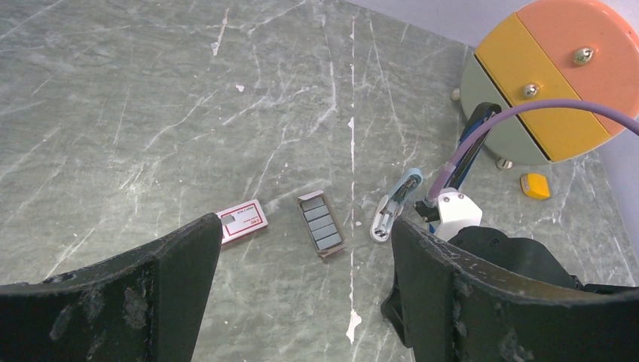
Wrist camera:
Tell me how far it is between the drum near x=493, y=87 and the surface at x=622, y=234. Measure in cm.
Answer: roughly 42.6 centimeters
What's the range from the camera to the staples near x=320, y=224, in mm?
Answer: Close to 431 millimeters.
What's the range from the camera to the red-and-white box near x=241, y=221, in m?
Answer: The red-and-white box near x=241, y=221 sits about 0.386 meters away.
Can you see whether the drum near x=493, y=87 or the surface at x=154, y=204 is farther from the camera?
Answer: The drum near x=493, y=87 is further away.
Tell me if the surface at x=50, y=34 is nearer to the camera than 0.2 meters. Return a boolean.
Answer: False
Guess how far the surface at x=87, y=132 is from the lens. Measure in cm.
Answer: Roughly 38.3 centimeters from the viewpoint.
